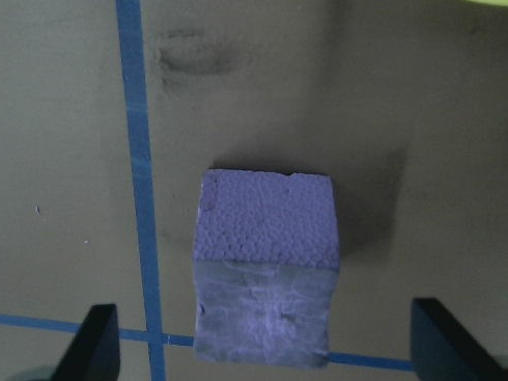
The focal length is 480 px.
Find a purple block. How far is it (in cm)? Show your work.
Pixel: (270, 278)
Endpoints: (193, 262), (338, 273)
Apparent size = √((338 - 193)² + (273 - 262)²) = 145 px
Actual size ≈ 5.4 cm
Distance from the camera = focal length · actual size / apparent size = 480 · 5.4 / 145 = 17.9 cm
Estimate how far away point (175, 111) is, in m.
0.216
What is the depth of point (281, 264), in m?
0.176
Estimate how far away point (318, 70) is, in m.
0.198
